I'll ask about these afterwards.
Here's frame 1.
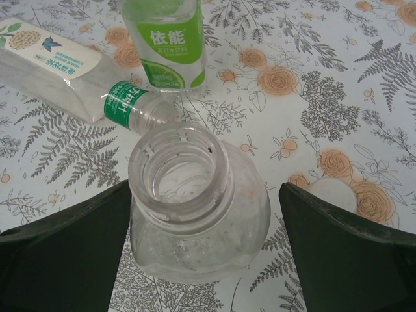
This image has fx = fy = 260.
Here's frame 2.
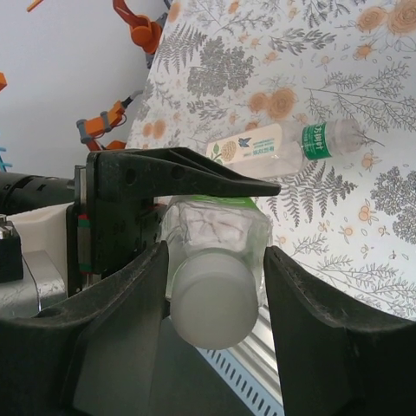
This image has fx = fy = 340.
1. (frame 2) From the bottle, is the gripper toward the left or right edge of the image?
Left
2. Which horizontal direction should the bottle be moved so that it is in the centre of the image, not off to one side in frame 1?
Right
